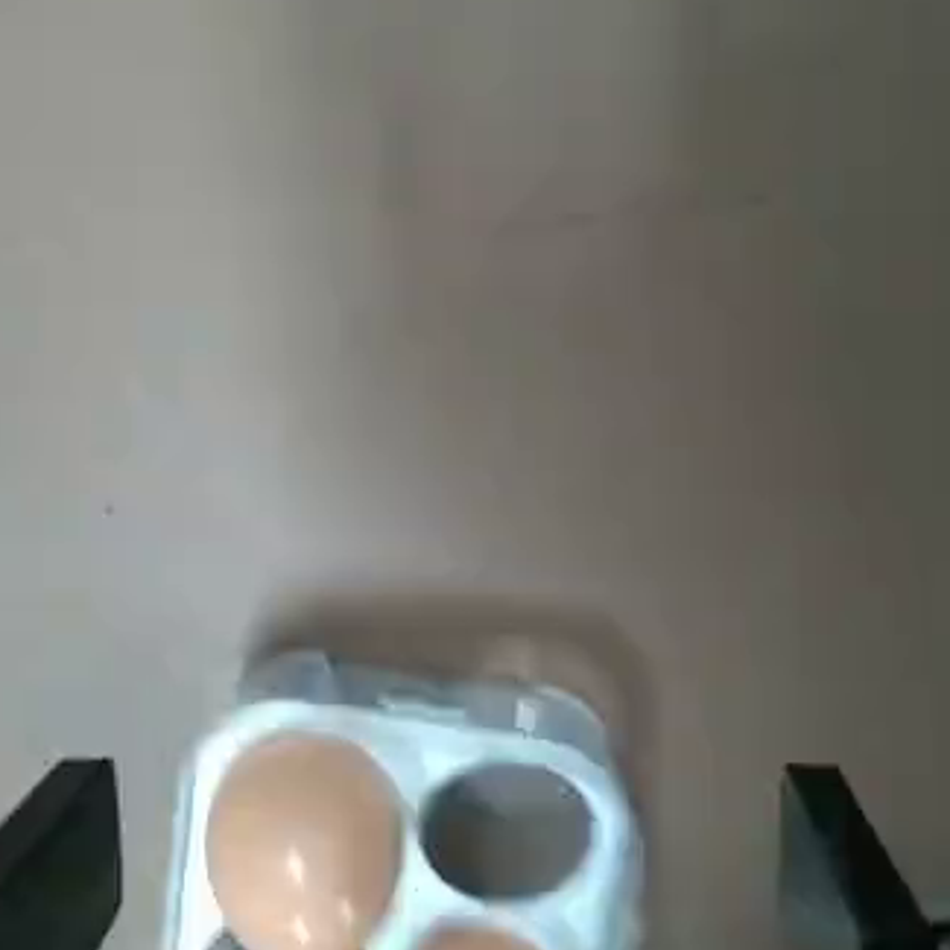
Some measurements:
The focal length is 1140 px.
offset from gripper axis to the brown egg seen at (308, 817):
left 0.037 m, down 0.044 m
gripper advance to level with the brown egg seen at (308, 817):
0.076 m
